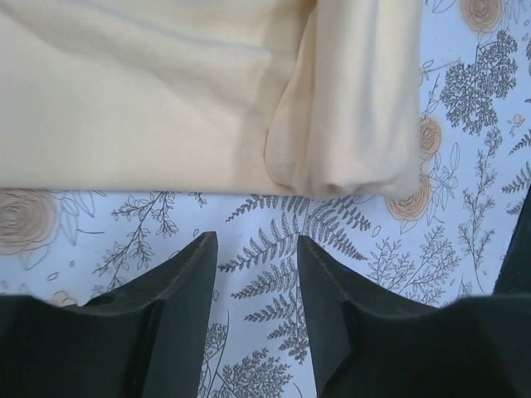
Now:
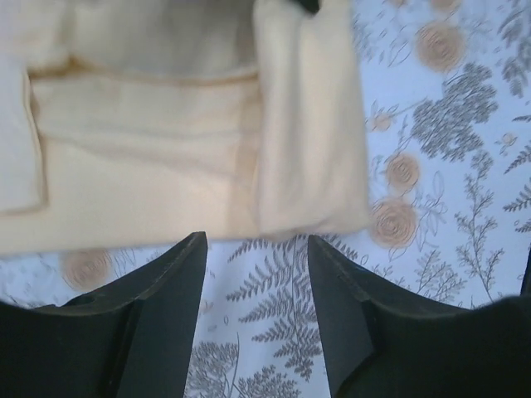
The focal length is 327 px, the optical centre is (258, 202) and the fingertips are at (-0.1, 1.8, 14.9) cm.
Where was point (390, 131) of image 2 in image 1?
[422, 89]
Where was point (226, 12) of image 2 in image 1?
out of view
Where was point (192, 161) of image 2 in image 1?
[198, 77]
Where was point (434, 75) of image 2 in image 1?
[471, 35]
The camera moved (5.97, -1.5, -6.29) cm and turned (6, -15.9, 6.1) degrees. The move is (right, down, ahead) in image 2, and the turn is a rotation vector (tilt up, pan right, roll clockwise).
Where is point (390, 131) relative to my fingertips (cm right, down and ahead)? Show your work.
Match in image 1: (422, 89)
Lens distortion: small
With the camera's turn undone = (422, 89) rotated by (-6, 15.9, -6.1) degrees = (533, 83)
Shift in x = 533 − 390 = 143 px
Pixels from centre = 533 − 258 = 275 px
Depth = (focal length × move right − pixels from centre × move ahead) ÷ shift = (327 × 5.97 − 275 × (-6.29)) ÷ 143 = (1952.19 − (-1729.75)) ÷ 143 = 3681.94 ÷ 143 = 25.7 cm
Right of the camera = (x − centre x) × depth ÷ focal length = (390 − 258) × 25.7 ÷ 327 = 10.4 cm
Down from the camera = (y − centre y) × depth ÷ focal length = (131 − 202) × 25.7 ÷ 327 = -5.6 cm
From the fingertips = (right, down, depth) − fingertips = (10.4, -5.6, 25.7) − (-0.1, 1.8, 14.9) = (10.5, -7.4, 10.8) cm
Between the fingers? no
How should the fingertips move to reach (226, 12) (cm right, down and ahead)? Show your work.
Match in image 1: out of view, so can't triangulate
Estimated depth ≈ 25.2 cm
Right of the camera ≈ -2.6 cm
Down from the camera ≈ -14.8 cm
From the fingertips = (right, down, depth) − fingertips = (-2.6, -14.8, 25.2) − (-0.1, 1.8, 14.9) = (-2.5, -16.6, 10.3) cm
Between the fingers? no
